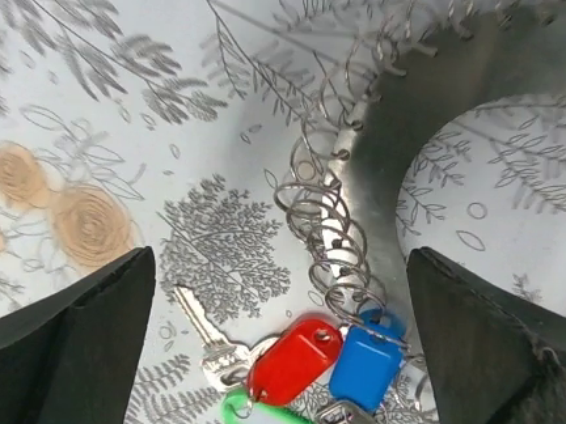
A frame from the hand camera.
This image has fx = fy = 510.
Which one's further back, the surface at column 529, row 104 or the surface at column 216, row 223?
[a] the surface at column 529, row 104
[b] the surface at column 216, row 223
=> [b] the surface at column 216, row 223
In terms of distance to the camera, which is greater: the surface at column 174, row 422 or the surface at column 476, row 85?
[a] the surface at column 476, row 85
[b] the surface at column 174, row 422
=> [b] the surface at column 174, row 422
Please give distance of the surface at column 174, row 422 from the surface at column 216, row 223.
[a] 25 millimeters
[b] 51 millimeters
[c] 105 millimeters
=> [c] 105 millimeters
